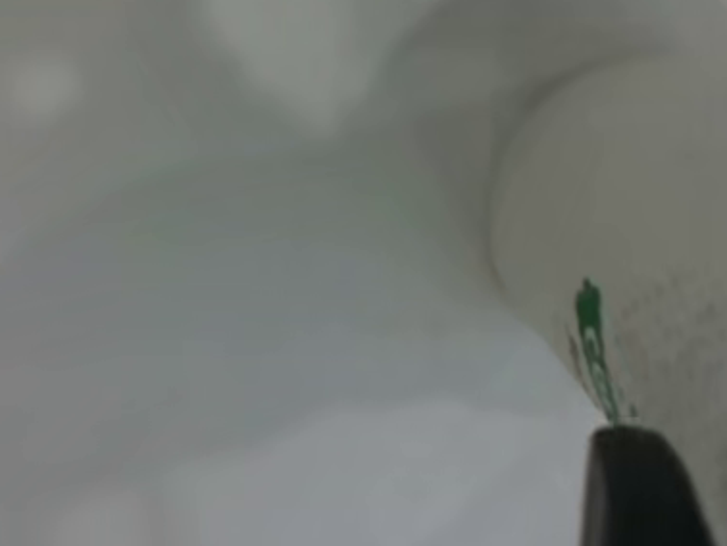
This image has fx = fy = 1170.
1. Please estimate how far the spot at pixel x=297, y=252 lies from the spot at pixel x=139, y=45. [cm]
5.0cm
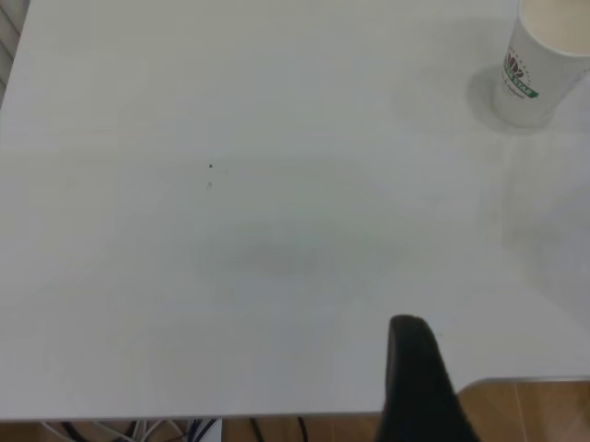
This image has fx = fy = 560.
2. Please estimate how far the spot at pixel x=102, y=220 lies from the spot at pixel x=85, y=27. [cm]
24.7cm
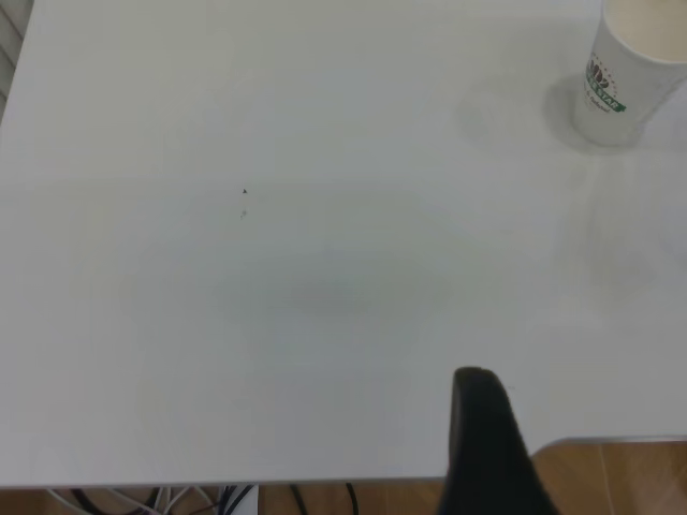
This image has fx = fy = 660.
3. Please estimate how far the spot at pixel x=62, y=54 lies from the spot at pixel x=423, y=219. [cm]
37.4cm
